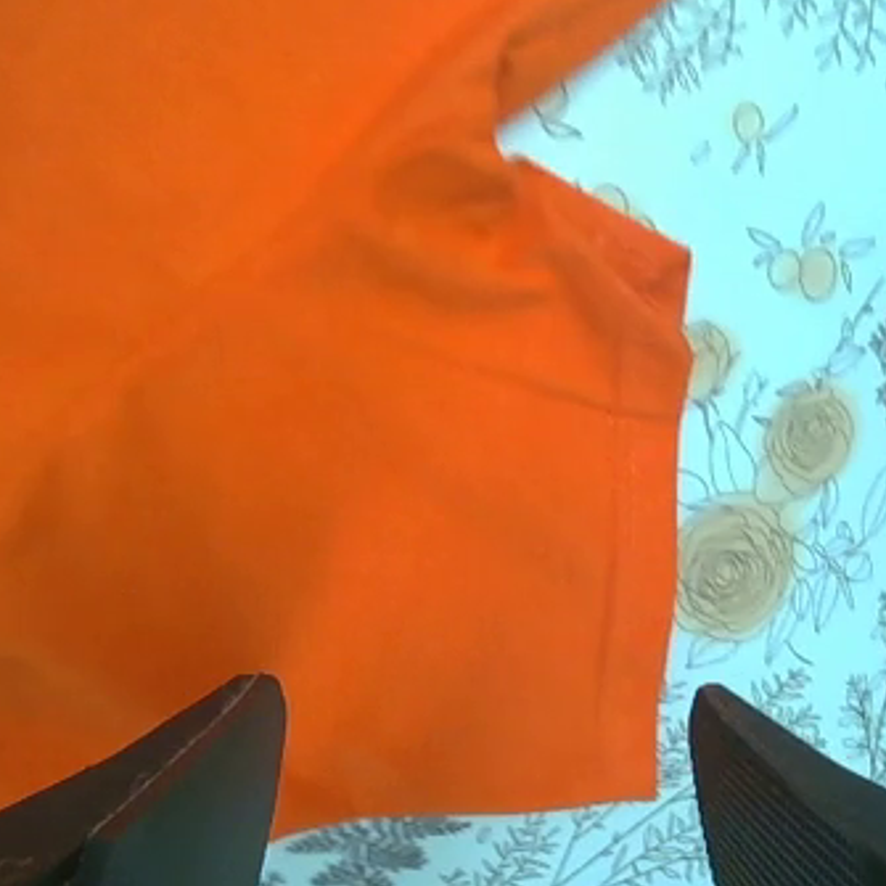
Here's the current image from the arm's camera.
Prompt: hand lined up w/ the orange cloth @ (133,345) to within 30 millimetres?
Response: no

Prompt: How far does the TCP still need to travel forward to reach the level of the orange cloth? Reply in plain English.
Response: 98 millimetres ahead.

